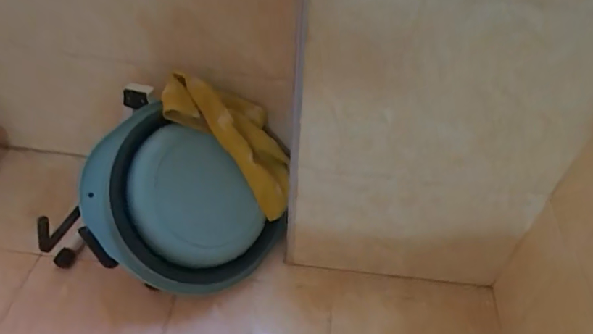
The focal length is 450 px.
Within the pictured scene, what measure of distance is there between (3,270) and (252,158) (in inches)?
21.29

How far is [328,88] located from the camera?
23.84 inches

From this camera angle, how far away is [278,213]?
2.973 feet

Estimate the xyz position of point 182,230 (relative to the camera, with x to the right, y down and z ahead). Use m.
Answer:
(-0.199, 0.110, 0.793)

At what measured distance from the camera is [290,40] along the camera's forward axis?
0.817 metres

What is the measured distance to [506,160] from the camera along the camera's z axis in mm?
670

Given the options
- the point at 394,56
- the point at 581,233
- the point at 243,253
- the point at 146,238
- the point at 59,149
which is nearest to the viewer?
the point at 394,56

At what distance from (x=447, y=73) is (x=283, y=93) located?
391 mm

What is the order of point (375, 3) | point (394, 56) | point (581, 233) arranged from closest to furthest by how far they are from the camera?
1. point (375, 3)
2. point (394, 56)
3. point (581, 233)

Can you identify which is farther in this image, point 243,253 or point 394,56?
point 243,253

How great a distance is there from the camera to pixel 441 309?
33.69 inches

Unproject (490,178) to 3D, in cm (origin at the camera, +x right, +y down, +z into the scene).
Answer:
(29.8, 1.8, 69.7)

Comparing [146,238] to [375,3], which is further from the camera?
[146,238]

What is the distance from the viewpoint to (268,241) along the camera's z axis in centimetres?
90.1

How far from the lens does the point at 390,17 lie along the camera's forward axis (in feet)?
1.645

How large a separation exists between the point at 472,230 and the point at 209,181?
47.1 centimetres

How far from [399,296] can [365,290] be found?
65 mm

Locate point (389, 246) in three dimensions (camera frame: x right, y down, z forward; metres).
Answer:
(0.173, 0.148, 0.845)

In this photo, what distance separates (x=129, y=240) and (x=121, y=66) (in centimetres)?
34.5

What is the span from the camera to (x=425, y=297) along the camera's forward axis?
0.873 m

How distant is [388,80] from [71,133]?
779mm

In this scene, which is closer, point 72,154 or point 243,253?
point 243,253

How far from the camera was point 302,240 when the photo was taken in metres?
0.860
